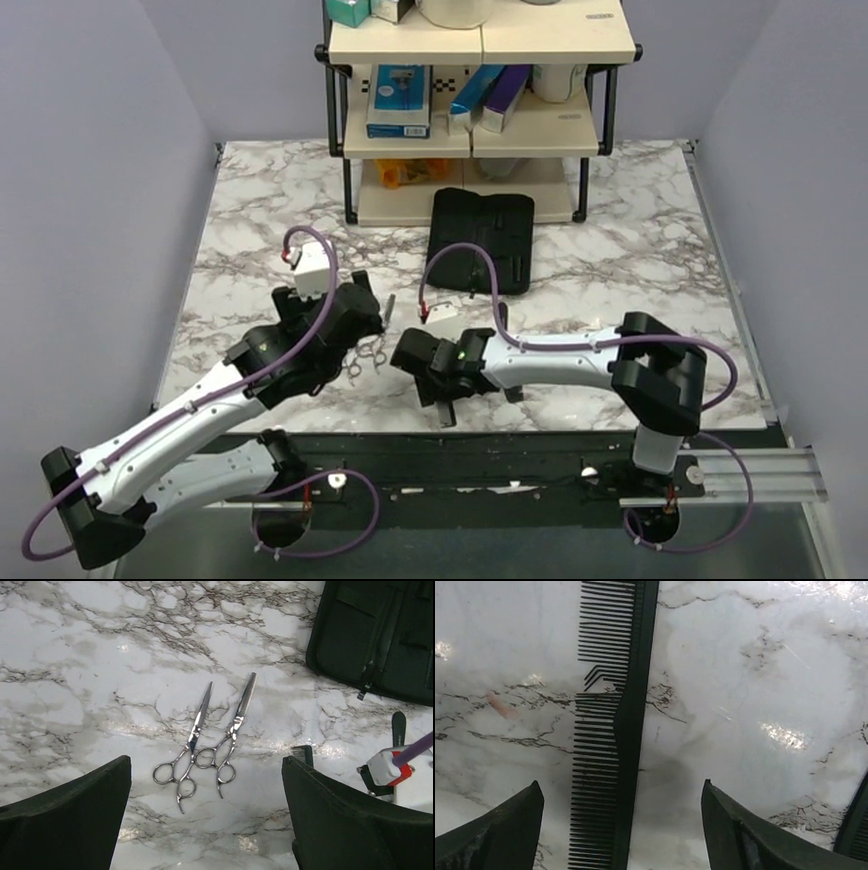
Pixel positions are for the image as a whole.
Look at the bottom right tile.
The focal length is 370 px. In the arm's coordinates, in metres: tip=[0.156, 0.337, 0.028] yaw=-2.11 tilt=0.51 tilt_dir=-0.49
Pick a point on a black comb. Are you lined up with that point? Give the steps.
Black comb: at (616, 708)
Going straight down, the gripper lands at: (623, 780)
Offset right in the image ≈ -0.003 m
Offset up in the image ≈ 0.033 m
Image right, in the arm's axes = (cos(yaw), sin(yaw)) = (cos(-2.11), sin(-2.11)) = (-0.513, -0.858)
Image up, in the arm's axes = (-sin(yaw), cos(yaw)) = (0.858, -0.513)
Move = offset right * image right + offset up * image up = -0.003 * (-0.513, -0.858) + 0.033 * (0.858, -0.513) = (0.030, -0.014) m
New position = tip + move = (0.156, 0.337) + (0.030, -0.014) = (0.186, 0.323) m
Distance to move = sqrt(0.030^2 + (-0.014)^2) = 0.033 m
Lined up (within 0.02 m)? 0.033 >= 0.02, so no
